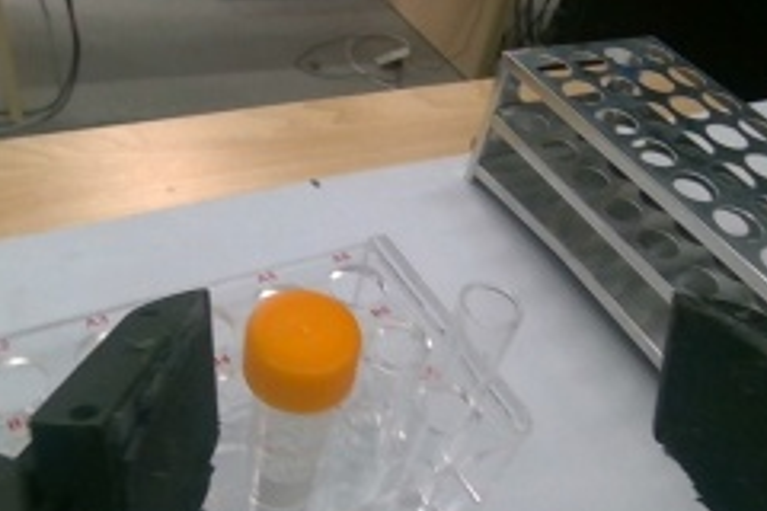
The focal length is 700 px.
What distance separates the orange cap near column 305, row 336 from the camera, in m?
Around 0.121 metres
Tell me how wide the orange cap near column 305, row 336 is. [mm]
Around 20 millimetres
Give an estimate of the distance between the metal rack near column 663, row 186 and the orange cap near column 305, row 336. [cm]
Around 20.4 centimetres
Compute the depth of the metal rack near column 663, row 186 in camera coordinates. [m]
Around 0.270 metres
